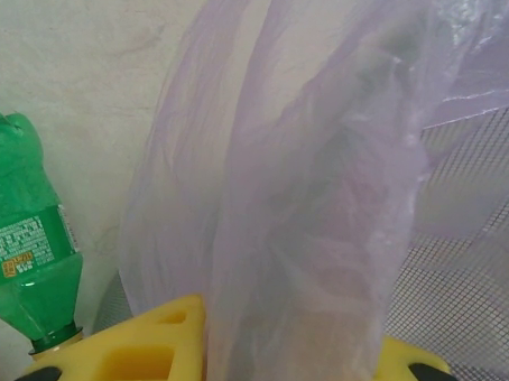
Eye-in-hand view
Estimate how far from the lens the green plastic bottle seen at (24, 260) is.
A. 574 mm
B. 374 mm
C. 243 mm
C. 243 mm
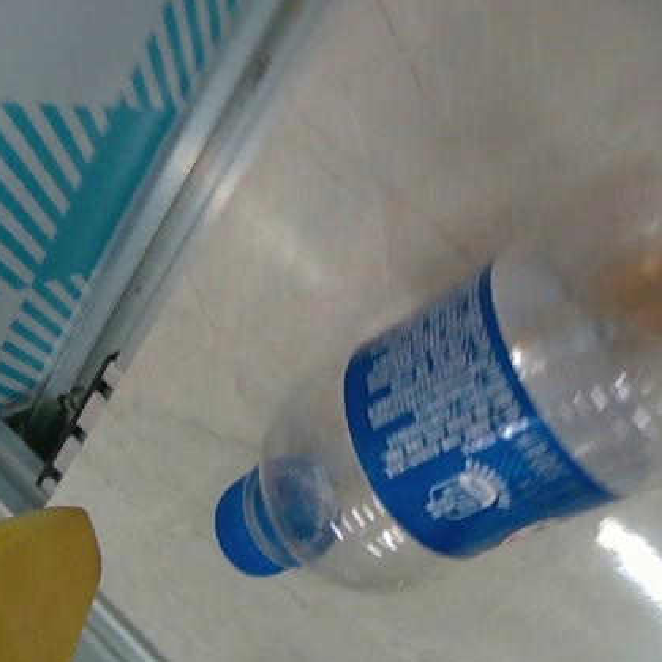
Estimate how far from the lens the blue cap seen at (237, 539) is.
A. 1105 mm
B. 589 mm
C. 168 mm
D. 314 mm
C. 168 mm
